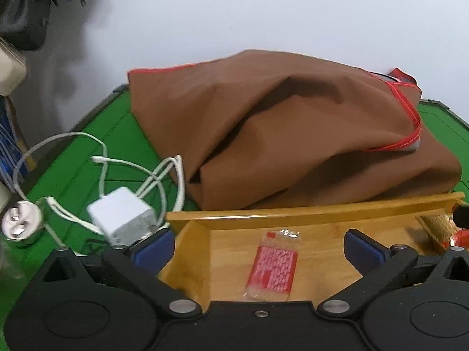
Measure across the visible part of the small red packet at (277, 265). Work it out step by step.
True size ≈ 3.6 cm
Endpoints: (254, 260), (295, 270)
Apparent size = sqrt((295 - 254)^2 + (270 - 260)^2) = 42 px
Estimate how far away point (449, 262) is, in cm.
7.2
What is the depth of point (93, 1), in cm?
50.0
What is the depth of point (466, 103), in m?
0.727
